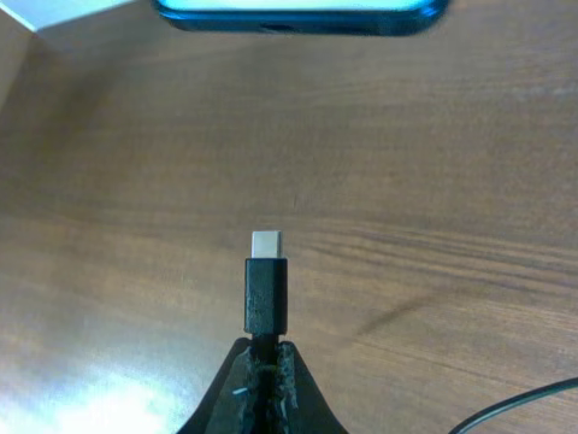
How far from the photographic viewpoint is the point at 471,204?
0.335m

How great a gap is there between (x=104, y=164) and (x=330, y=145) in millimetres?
358

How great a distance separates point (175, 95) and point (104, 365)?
0.368 metres

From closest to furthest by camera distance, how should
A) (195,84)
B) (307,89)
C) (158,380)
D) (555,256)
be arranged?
(555,256), (158,380), (307,89), (195,84)

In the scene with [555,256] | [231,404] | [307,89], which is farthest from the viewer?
[307,89]

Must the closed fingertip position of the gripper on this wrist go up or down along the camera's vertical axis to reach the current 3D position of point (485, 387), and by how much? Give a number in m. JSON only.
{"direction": "down", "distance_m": 0.089}

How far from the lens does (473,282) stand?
315 mm

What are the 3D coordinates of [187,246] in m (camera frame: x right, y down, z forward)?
(-0.119, 0.034, 0.452)

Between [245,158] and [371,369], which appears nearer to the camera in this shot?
[371,369]

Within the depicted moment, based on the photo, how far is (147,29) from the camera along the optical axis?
25.32 inches

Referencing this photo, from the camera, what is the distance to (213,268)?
425mm

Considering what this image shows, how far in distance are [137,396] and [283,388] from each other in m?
0.416

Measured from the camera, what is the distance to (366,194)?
37.8 centimetres

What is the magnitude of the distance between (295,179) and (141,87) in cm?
33.8

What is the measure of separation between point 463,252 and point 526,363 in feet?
0.295

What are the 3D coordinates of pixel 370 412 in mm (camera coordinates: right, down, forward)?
(65, 157, 315)

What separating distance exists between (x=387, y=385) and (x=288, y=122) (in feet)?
0.943

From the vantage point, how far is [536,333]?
0.943ft

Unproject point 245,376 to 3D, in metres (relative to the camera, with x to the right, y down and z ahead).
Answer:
(-0.008, 0.029, 0.072)

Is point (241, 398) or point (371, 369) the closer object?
point (241, 398)

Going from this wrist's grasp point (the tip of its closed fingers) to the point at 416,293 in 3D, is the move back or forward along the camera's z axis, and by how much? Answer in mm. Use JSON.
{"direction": "forward", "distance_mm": 235}

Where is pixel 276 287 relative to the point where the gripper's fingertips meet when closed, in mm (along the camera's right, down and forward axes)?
(2, -17, 0)

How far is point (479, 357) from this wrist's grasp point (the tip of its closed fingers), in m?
0.259

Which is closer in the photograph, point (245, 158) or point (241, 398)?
point (241, 398)

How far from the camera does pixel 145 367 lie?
422 mm

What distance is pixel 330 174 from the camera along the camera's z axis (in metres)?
0.402

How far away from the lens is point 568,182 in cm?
30.9
